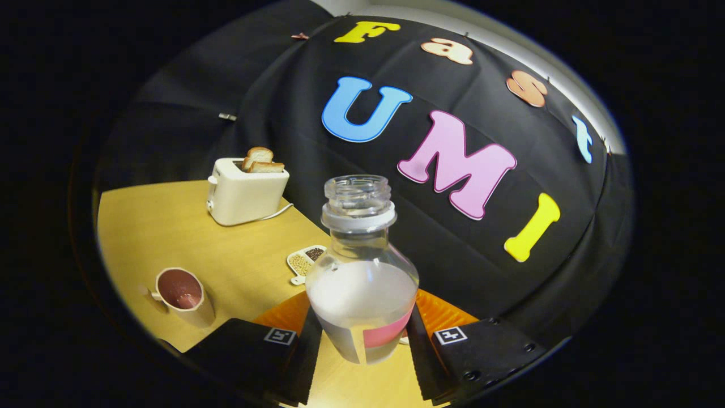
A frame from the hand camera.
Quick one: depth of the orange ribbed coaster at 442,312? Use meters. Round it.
around 0.09 meters
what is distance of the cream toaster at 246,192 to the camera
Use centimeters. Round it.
around 38 centimeters
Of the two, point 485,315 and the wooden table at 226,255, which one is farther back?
point 485,315
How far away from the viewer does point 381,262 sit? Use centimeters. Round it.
around 9 centimeters
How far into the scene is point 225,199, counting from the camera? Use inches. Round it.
around 14 inches
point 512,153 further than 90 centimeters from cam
no
